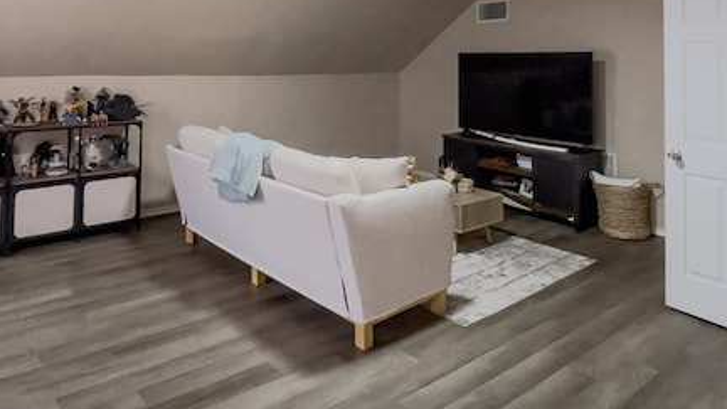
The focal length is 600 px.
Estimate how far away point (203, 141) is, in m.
4.168
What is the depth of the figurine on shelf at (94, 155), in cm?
489.5
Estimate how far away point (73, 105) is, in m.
4.766
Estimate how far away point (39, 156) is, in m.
4.711
